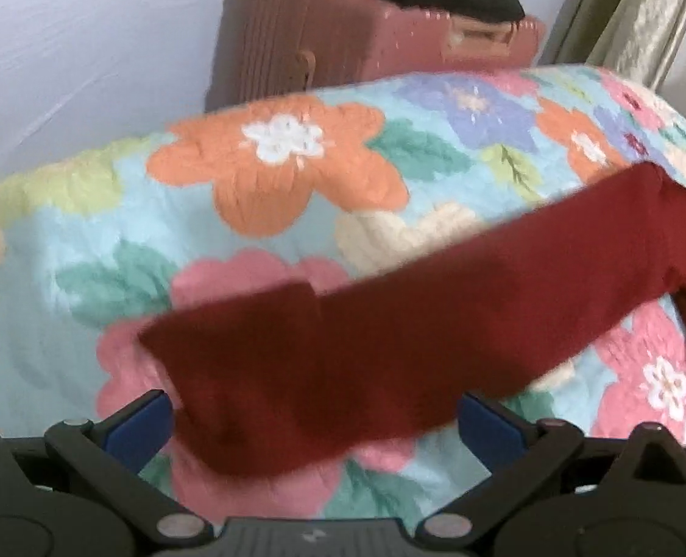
Comparing the spot at <242, 341> with the spot at <601, 264>, the object at greater depth is the spot at <601, 264>.
The spot at <206, 474> is at a depth of 6.7 in.
The distance from the camera to the spot at <367, 86> comes out to 16.1 in.
The spot at <626, 357> is at a depth of 11.1 in.
The spot at <563, 118> has a depth from the camera of 18.9 in.
